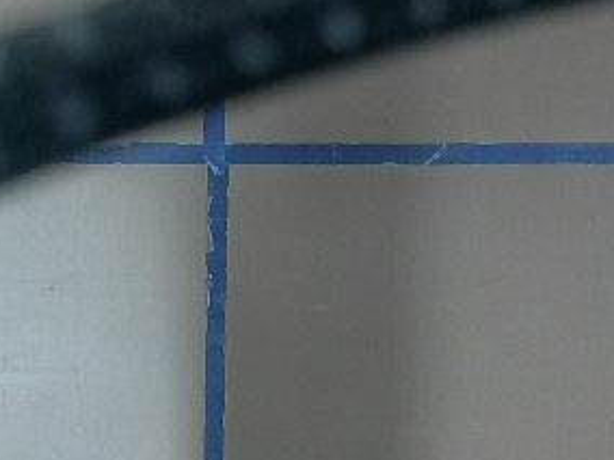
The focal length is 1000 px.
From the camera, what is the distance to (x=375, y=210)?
0.485m

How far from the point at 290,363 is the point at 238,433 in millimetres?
43

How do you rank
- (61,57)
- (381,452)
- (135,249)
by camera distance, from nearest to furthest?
1. (61,57)
2. (135,249)
3. (381,452)

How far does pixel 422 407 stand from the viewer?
0.503m

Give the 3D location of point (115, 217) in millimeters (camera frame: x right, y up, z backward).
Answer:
(-90, 6, -467)

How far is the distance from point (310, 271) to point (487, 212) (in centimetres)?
8.9

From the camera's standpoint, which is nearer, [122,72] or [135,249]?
[122,72]

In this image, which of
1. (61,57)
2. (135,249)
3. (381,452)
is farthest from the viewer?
(381,452)

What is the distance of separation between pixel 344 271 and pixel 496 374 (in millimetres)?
92

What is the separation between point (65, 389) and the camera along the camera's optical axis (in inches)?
18.73

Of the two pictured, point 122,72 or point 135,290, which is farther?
point 135,290

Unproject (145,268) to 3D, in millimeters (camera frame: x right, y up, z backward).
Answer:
(-77, -18, -473)

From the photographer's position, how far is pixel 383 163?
48.2 centimetres

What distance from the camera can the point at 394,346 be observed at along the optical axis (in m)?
0.496

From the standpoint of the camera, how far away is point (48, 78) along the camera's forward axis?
10.9 cm

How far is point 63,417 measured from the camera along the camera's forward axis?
47.8 centimetres

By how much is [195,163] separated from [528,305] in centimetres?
17.6

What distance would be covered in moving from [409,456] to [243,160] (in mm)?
170

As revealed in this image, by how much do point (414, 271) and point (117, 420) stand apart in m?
0.161

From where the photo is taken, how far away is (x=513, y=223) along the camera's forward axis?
0.496 metres

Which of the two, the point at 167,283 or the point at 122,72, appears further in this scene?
the point at 167,283

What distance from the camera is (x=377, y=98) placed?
0.478 metres

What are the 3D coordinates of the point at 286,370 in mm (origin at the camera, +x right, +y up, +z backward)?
(-10, -69, -490)
